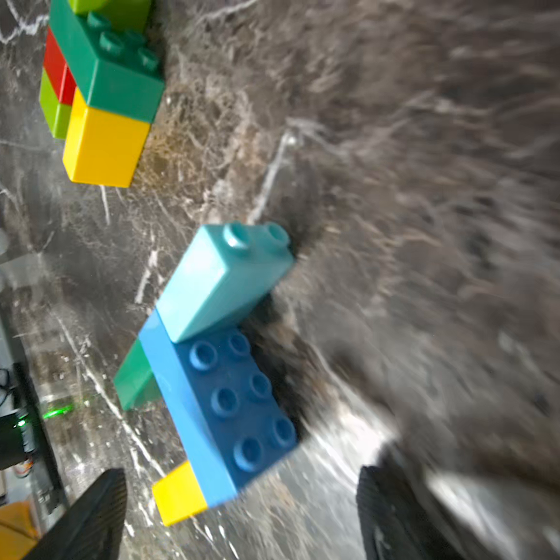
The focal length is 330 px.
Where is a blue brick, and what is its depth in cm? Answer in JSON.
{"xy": [236, 431], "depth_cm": 10.6}
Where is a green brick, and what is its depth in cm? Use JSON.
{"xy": [113, 65], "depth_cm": 13.3}
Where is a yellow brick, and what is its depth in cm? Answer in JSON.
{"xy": [107, 137], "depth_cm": 15.6}
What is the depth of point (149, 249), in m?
0.180
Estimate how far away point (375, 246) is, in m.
0.090
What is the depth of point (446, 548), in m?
0.064
